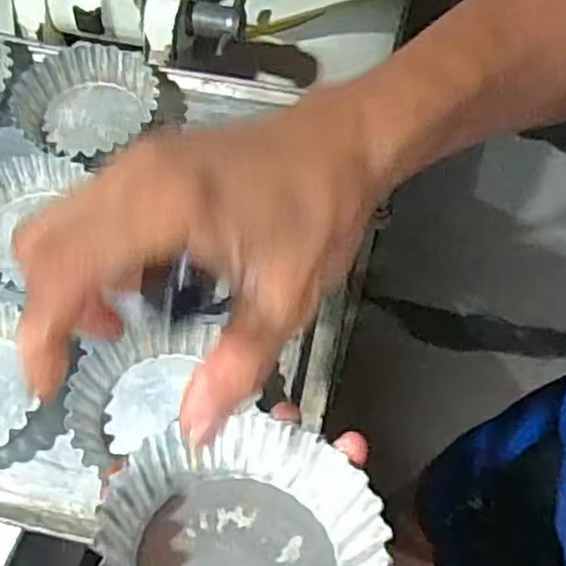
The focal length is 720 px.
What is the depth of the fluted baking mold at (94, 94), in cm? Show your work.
Opposite edges: (10, 102), (159, 102)
Real size ≈ 10.5 cm
Size in the image = 159 - 10 = 149 px
Depth = focal length × real size / size in the image = 720 × 10.5 / 149 = 50.7 cm
